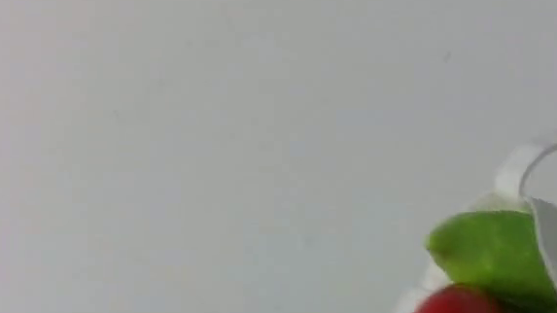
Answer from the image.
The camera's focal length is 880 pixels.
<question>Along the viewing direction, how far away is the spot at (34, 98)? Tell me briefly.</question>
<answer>Depth: 559 mm.</answer>
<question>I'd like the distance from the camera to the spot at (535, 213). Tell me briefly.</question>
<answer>I'd estimate 395 mm.</answer>
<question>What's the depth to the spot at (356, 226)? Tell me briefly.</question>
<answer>It's 587 mm away.</answer>
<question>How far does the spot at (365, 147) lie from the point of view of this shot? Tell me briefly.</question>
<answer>561 mm or so.</answer>
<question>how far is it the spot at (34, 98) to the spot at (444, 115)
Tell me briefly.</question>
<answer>Somewhere around 248 mm.</answer>
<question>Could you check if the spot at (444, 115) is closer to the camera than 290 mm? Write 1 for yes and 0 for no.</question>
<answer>0</answer>
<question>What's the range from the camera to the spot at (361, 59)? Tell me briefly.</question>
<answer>538 mm or so.</answer>
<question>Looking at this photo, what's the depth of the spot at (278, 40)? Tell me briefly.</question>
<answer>Somewhere near 536 mm.</answer>
